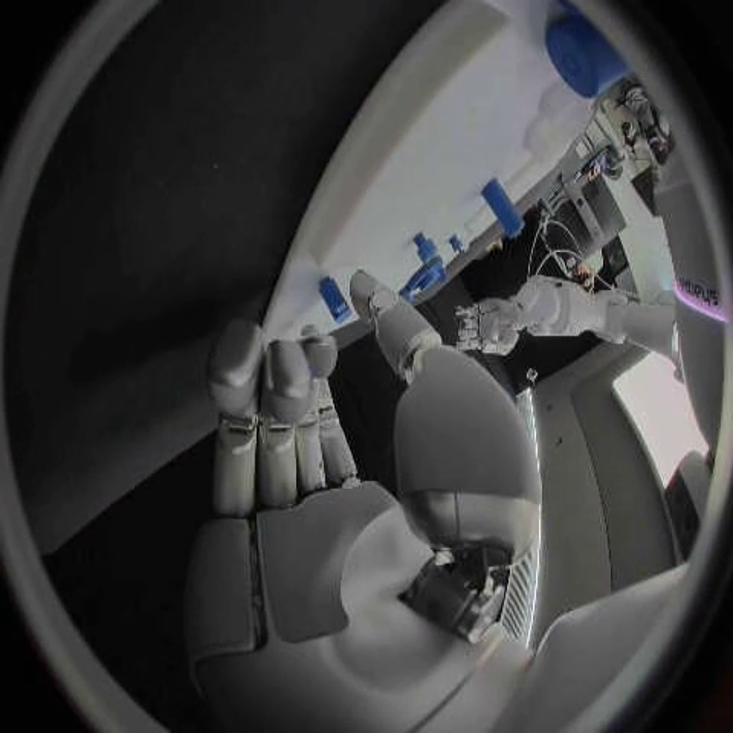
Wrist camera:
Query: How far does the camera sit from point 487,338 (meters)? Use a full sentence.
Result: From where the picture was taken, point 487,338 is about 0.389 m away.
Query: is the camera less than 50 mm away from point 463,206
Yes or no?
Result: No
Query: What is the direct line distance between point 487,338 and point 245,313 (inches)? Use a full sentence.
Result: In the real scene, point 487,338 and point 245,313 are separated by 17.2 in, point to point.
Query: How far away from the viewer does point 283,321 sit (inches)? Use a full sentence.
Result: Measured from the camera, point 283,321 is 5.4 in away.
